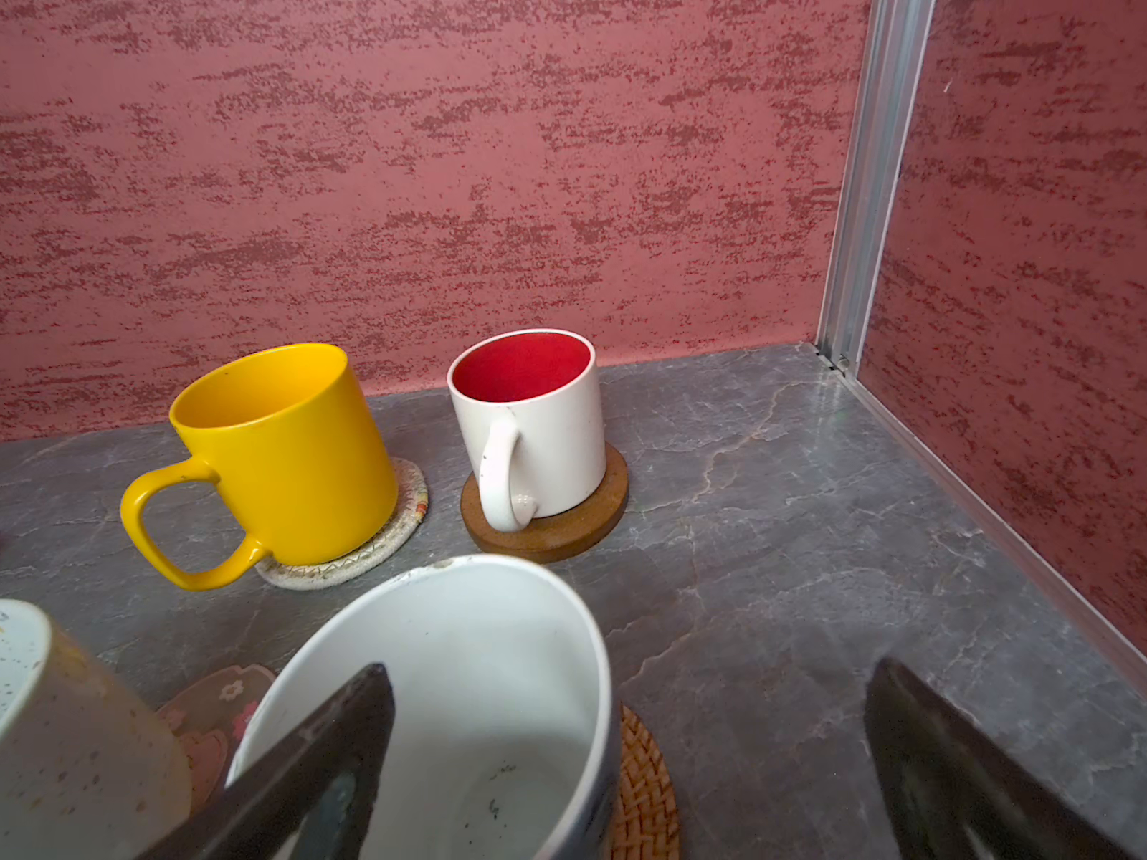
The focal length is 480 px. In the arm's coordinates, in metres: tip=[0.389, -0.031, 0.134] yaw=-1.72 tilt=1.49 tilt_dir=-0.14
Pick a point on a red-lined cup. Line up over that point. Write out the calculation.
Red-lined cup: at (522, 383)
Going straight down, the gripper lands at: (621, 728)
Gap right in the image ~ -0.065 m
Gap up in the image ~ 0.227 m
Image right, in the arm's axes = (cos(yaw), sin(yaw)) = (cos(-1.72), sin(-1.72)) = (-0.149, -0.989)
Image up, in the arm's axes = (-sin(yaw), cos(yaw)) = (0.989, -0.149)
Move = gap right * image right + gap up * image up = -0.065 * (-0.149, -0.989) + 0.227 * (0.989, -0.149) = (0.234, 0.030) m
Target = tip + move = (0.389, -0.031) + (0.234, 0.030) = (0.623, -0.001) m
Length of the move = sqrt(0.234**2 + 0.030**2) = 0.236 m
Lined up to begin with (within 0.02 m)? 0.236 >= 0.02, so no
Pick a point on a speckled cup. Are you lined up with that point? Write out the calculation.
Speckled cup: at (64, 765)
Going straight down, the gripper lands at: (621, 728)
Gap right in the image ~ -0.160 m
Gap up in the image ~ 0.014 m (as if seen from straight overhead; perspective puts the point's pixel below the landing spot)
Image right, in the arm's axes = (cos(yaw), sin(yaw)) = (cos(-1.72), sin(-1.72)) = (-0.149, -0.989)
Image up, in the arm's axes = (-sin(yaw), cos(yaw)) = (0.989, -0.149)
Move = gap right * image right + gap up * image up = -0.160 * (-0.149, -0.989) + 0.014 * (0.989, -0.149) = (0.038, 0.156) m
Target = tip + move = (0.389, -0.031) + (0.038, 0.156) = (0.427, 0.125) m
Length of the move = sqrt(0.038**2 + 0.156**2) = 0.161 m
Lined up (within 0.02 m)? 0.161 >= 0.02, so no
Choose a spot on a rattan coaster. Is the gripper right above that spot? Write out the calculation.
Rattan coaster: at (646, 810)
Going straight down, the gripper lands at: (621, 728)
Gap right in the image ~ 0.001 m
Gap up in the image ~ 0.026 m (as if seen from straight overhead; perspective puts the point's pixel below the landing spot)
Image right, in the arm's axes = (cos(yaw), sin(yaw)) = (cos(-1.72), sin(-1.72)) = (-0.149, -0.989)
Image up, in the arm's axes = (-sin(yaw), cos(yaw)) = (0.989, -0.149)
Move = gap right * image right + gap up * image up = 0.001 * (-0.149, -0.989) + 0.026 * (0.989, -0.149) = (0.026, -0.005) m
Target = tip + move = (0.389, -0.031) + (0.026, -0.005) = (0.415, -0.036) m
Length of the move = sqrt(0.026**2 + (-0.005)**2) = 0.026 m
Lined up (within 0.02 m)? 0.026 >= 0.02, so no
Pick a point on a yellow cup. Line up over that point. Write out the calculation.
Yellow cup: at (274, 422)
Going straight down, the gripper lands at: (621, 728)
Gap right in the image ~ -0.161 m
Gap up in the image ~ 0.139 m
Image right, in the arm's axes = (cos(yaw), sin(yaw)) = (cos(-1.72), sin(-1.72)) = (-0.149, -0.989)
Image up, in the arm's axes = (-sin(yaw), cos(yaw)) = (0.989, -0.149)
Move = gap right * image right + gap up * image up = -0.161 * (-0.149, -0.989) + 0.139 * (0.989, -0.149) = (0.161, 0.139) m
Target = tip + move = (0.389, -0.031) + (0.161, 0.139) = (0.550, 0.108) m
Length of the move = sqrt(0.161**2 + 0.139**2) = 0.213 m
Lined up to begin with (within 0.02 m)? 0.213 >= 0.02, so no
